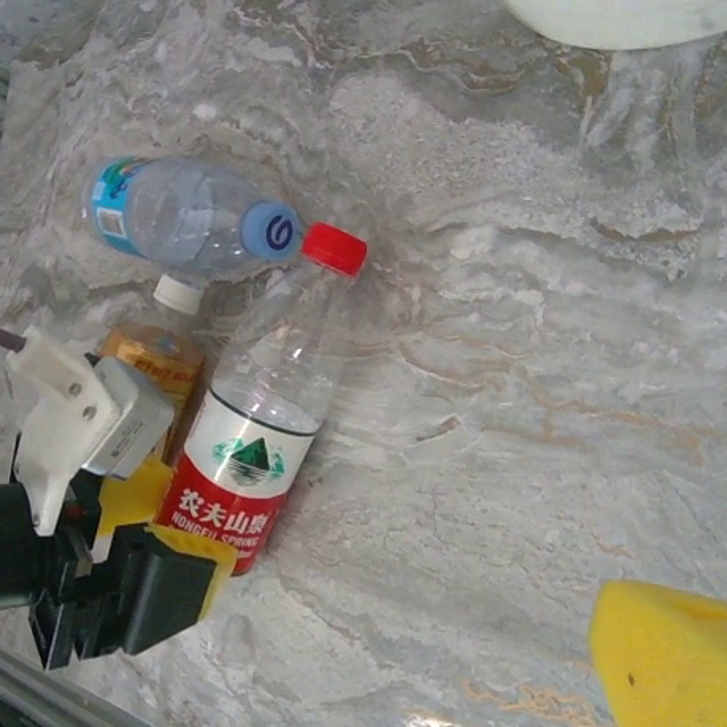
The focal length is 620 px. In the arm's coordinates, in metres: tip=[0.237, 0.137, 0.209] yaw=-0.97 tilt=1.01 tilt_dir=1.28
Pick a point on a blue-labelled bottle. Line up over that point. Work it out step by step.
Blue-labelled bottle: pixel (183, 215)
Spot straight below the gripper: (657, 573)
Error right in the picture: about -0.210 m
Error up in the picture: about 0.213 m
Picture right, in the arm's axes = (cos(yaw), sin(yaw)) = (cos(-0.97), sin(-0.97)) = (0.565, -0.825)
Picture up, in the arm's axes = (-sin(yaw), cos(yaw)) = (0.825, 0.565)
Move = error right * picture right + error up * picture up = -0.210 * (0.565, -0.825) + 0.213 * (0.825, 0.565) = (0.057, 0.294) m
New position = tip + move = (0.237, 0.137) + (0.057, 0.294) = (0.294, 0.431) m
Length of the move = sqrt(0.057^2 + 0.294^2) = 0.299 m
Lined up before the move (within 0.02 m)? 0.299 >= 0.02, so no
